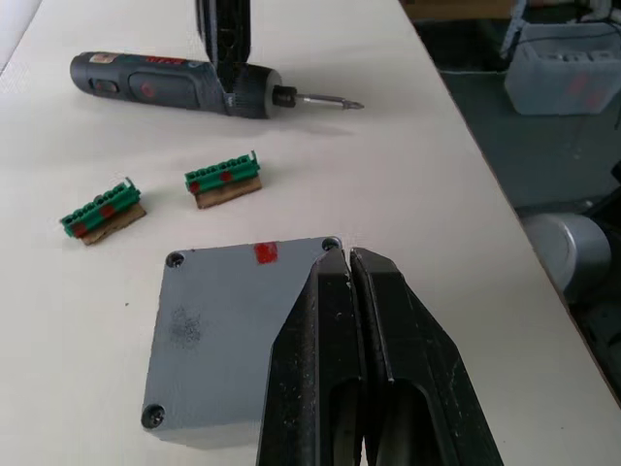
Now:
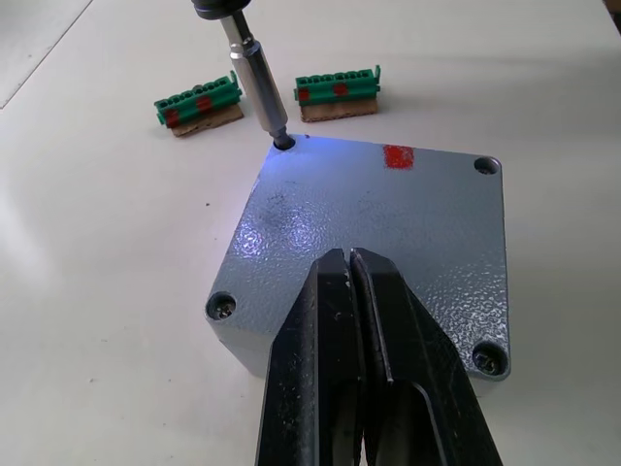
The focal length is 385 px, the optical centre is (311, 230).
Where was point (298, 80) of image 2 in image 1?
[187, 175]
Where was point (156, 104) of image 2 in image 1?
[62, 221]
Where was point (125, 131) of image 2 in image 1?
[35, 248]
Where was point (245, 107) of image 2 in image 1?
[146, 204]
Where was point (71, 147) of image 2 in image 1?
out of view
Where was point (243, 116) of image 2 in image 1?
[145, 213]
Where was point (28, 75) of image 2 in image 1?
out of view
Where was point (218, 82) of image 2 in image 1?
[116, 189]
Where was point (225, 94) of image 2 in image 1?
[125, 198]
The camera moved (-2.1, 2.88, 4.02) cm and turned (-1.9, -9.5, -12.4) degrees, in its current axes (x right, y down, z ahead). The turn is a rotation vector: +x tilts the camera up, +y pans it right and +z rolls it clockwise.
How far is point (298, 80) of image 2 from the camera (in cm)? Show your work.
In image 1: (187, 175)
Lens distortion: small
With the camera's turn undone = (187, 175) rotated by (1.9, 9.5, 12.4) degrees = (269, 146)
Disparity in y = 146 - 80 = 66 px
Pixels from centre = 146 - 230 = -84 px
Depth = (focal length * move down - pixels from centre * move ahead) / disparity = (385 * 2.88 - (-84) * 4.02) / 66 = (1108.8 - (-337.68)) / 66 = 1446.48 / 66 = 21.9 cm
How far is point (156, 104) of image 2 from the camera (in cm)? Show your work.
In image 1: (62, 221)
Lens distortion: small
With the camera's turn undone = (62, 221) rotated by (1.9, 9.5, 12.4) degrees = (152, 167)
Disparity in y = 167 - 104 = 63 px
Pixels from centre = 167 - 230 = -63 px
Depth = (focal length * move down - pixels from centre * move ahead) / disparity = (385 * 2.88 - (-63) * 4.02) / 63 = (1108.8 - (-253.26)) / 63 = 1362.06 / 63 = 21.6 cm
